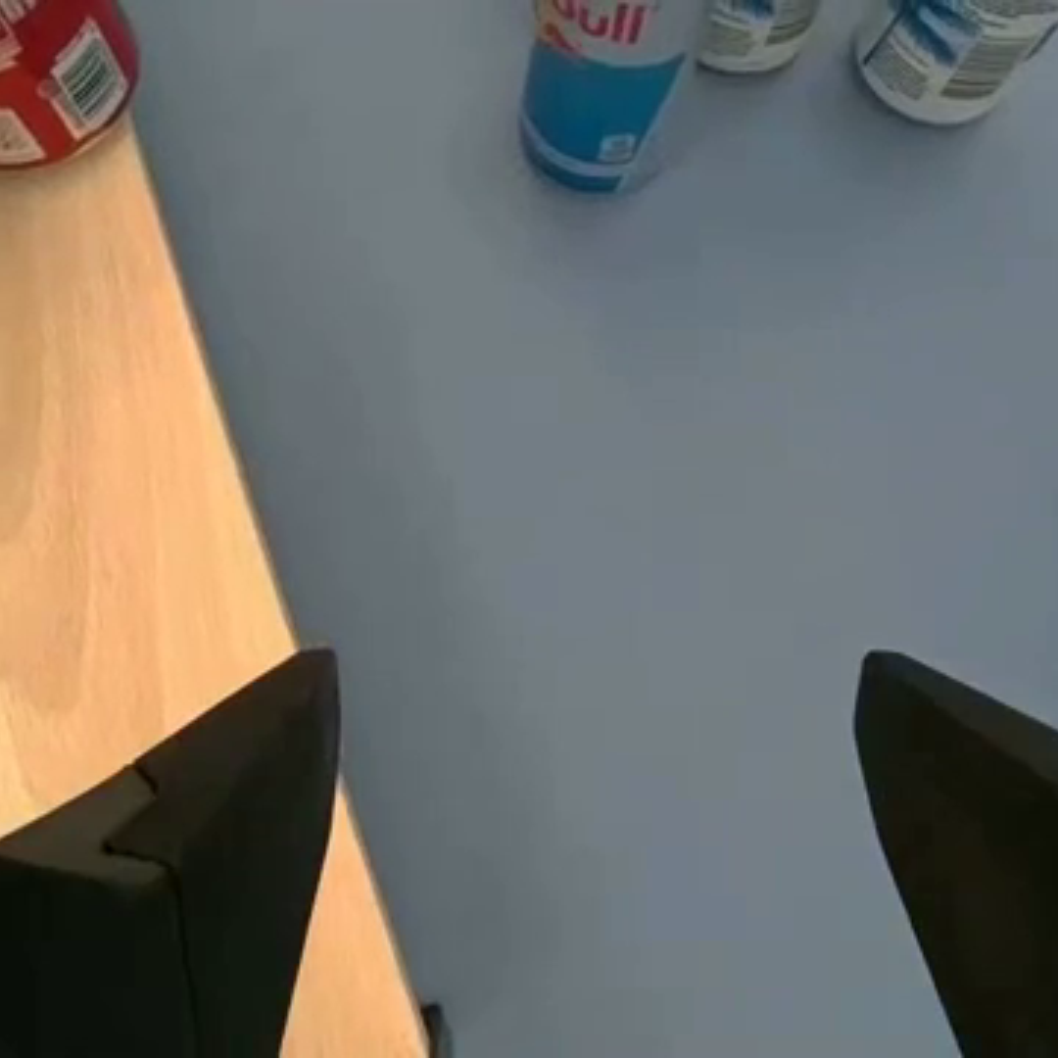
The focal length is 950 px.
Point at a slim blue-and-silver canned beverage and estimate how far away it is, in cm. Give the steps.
Location: (606, 74)
Endpoints: (526, 76), (671, 100)
Size in pixels = √((671 − 526)² + (100 − 76)²) = 147 px
Actual size ≈ 4.5 cm
Distance from the camera = focal length × actual size / size in pixels = 950 × 4.5 / 147 = 29.1 cm
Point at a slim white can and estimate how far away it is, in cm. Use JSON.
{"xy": [736, 45], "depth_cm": 32.5}
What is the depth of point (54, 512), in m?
0.245
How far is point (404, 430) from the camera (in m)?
0.304
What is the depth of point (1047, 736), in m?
0.083
